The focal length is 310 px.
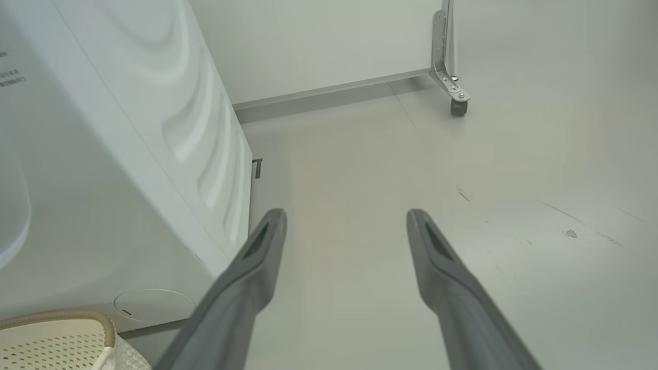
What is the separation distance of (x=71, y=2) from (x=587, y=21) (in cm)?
174.4

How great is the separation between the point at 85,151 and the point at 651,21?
191.0 cm

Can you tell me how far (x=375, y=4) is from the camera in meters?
0.847

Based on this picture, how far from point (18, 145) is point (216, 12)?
0.646m

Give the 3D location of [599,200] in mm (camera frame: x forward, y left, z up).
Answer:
(608, -552, -30)

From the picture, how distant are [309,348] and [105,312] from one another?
31.9 centimetres

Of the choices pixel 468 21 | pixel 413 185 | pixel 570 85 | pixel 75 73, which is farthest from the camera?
pixel 468 21

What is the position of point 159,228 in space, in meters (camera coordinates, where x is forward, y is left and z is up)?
(0.371, 0.203, -0.052)

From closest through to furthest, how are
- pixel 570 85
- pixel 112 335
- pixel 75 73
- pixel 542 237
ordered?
1. pixel 75 73
2. pixel 112 335
3. pixel 542 237
4. pixel 570 85

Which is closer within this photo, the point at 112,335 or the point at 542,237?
the point at 112,335

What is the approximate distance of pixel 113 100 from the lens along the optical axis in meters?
0.320

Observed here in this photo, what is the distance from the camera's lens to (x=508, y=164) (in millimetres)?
732

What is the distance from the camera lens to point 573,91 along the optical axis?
0.920 meters

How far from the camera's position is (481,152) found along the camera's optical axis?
30.71 inches

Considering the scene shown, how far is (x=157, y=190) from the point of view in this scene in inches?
14.17

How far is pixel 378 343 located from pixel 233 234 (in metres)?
0.318

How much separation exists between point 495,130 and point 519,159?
12.7cm

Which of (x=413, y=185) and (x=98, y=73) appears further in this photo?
(x=413, y=185)

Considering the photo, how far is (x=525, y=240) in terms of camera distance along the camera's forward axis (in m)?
0.568

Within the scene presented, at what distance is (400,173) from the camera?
76.7 centimetres

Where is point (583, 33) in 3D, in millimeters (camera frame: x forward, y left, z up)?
(1207, -994, 593)

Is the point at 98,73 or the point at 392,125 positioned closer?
the point at 98,73

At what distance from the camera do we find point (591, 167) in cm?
68.1
